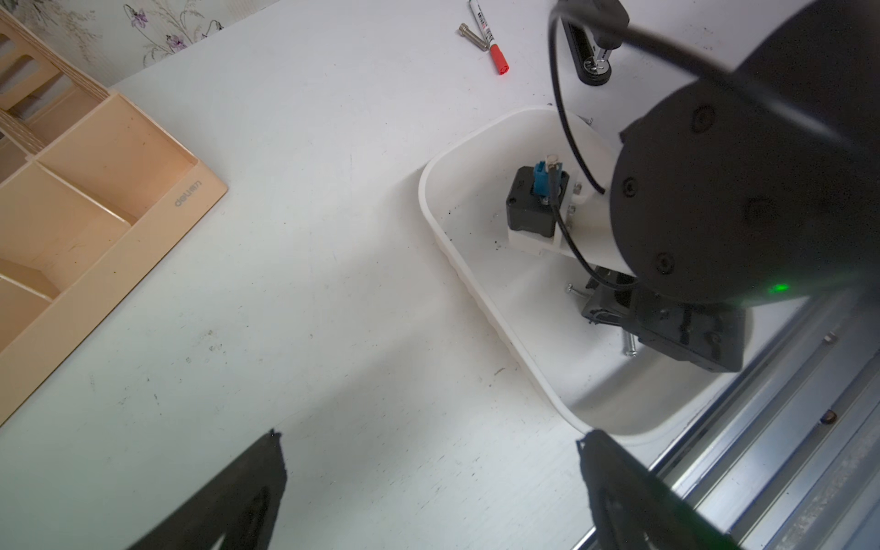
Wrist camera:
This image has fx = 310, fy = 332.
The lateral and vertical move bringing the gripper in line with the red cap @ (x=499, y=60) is 3 inches to the right and 5 inches up.
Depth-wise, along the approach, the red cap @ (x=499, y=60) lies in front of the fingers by 15 inches.
